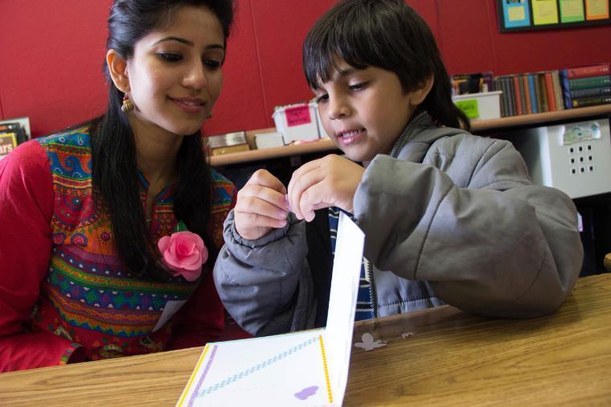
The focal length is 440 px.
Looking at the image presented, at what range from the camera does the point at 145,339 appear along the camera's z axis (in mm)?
1057

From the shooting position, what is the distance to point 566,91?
2713mm

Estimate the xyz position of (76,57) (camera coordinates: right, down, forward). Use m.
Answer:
(-1.35, -0.86, 2.61)

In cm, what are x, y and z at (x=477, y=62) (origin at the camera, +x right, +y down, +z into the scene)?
(119, -98, 305)

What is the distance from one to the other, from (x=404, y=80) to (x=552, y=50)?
112 inches

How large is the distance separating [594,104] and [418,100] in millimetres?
2307

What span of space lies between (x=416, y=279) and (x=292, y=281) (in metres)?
0.28

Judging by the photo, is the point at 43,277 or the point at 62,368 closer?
the point at 62,368

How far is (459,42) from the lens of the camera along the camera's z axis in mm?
3025

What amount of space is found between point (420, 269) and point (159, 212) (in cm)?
74

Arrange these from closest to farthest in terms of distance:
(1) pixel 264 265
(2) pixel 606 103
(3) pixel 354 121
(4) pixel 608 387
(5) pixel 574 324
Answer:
(4) pixel 608 387 < (5) pixel 574 324 < (1) pixel 264 265 < (3) pixel 354 121 < (2) pixel 606 103

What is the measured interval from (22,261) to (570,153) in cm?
235

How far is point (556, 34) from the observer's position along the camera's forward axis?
315 cm

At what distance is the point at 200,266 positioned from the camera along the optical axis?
103 cm

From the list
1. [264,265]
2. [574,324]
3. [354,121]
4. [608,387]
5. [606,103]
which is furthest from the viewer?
[606,103]

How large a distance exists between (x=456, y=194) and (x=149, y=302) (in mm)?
778

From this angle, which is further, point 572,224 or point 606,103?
point 606,103

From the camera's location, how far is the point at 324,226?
3.47ft

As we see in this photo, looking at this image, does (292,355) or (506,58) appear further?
(506,58)

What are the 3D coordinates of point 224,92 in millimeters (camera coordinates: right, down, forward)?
(-505, -691, 2760)

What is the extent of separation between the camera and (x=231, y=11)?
1144 millimetres

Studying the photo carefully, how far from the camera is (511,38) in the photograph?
3084mm

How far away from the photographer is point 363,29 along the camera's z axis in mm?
879
